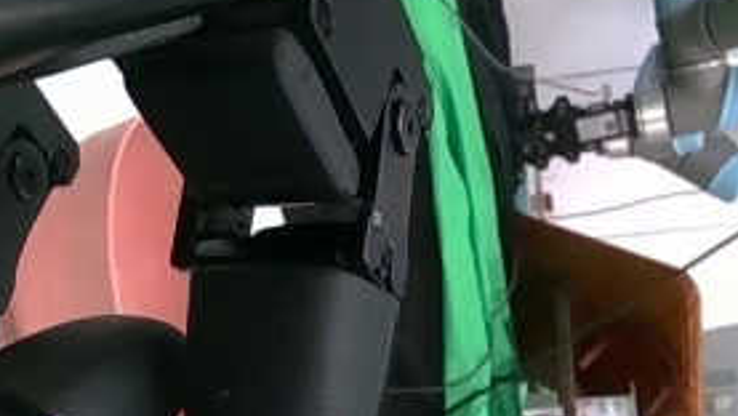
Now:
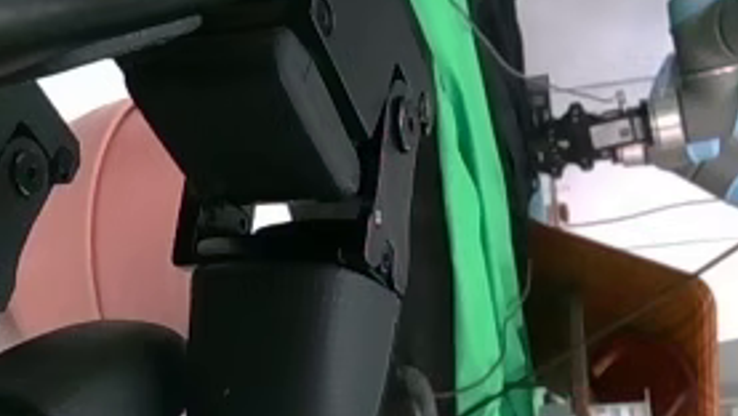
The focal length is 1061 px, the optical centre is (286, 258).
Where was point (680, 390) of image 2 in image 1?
[665, 383]
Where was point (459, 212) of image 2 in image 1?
[448, 207]
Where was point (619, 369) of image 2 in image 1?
[604, 362]
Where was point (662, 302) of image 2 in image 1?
[648, 297]
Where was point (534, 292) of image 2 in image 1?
[520, 285]
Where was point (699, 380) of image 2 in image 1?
[683, 372]
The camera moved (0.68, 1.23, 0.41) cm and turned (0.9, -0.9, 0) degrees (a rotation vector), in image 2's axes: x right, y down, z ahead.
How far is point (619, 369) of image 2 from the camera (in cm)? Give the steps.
In image 1: (604, 362)
Lens distortion: small
With the camera's turn undone = (604, 362) rotated by (-0.9, 0.9, 0) degrees = (623, 379)
Shift in y = 379 - 369 = 10 px
Pixels from centre = 379 - 258 = 121 px
Depth = (focal length * move down - pixels from centre * move ahead) / shift = (1061 * 1.23 - 121 * 0.41) / 10 = (1305.03 - 49.61) / 10 = 1255.42 / 10 = 125.5 cm
